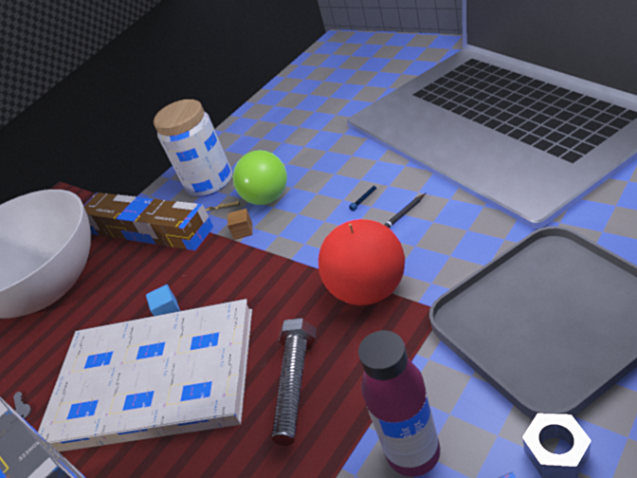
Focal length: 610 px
Check: the spot at (x=159, y=165) nearer than 130 cm to camera?
No

From the camera's viewpoint, is the key at pixel (x=22, y=407) closer in than the laptop at pixel (x=546, y=99)?
Yes

Straight-line distance, the tray at pixel (x=557, y=321) to the ball at pixel (x=260, y=177)? Answer in cm. Digits only.
36

The ball at pixel (x=260, y=177) is how far from the camera? Answer in cm. Digits only.
72

Of the spot at (x=537, y=181) and the spot at (x=284, y=333), which sits deeper in the scene?
spot at (x=537, y=181)

The tray at pixel (x=557, y=321) or the spot at (x=484, y=120), which one's closer?
tray at pixel (x=557, y=321)

Who is nearer to the camera, the spot at (x=241, y=337) or the spot at (x=441, y=109)?
spot at (x=241, y=337)

Could you tell me how far apart the key at pixel (x=22, y=407) and the laptop at pixel (x=546, y=99) really are? Answer in cm. Digits only.
69

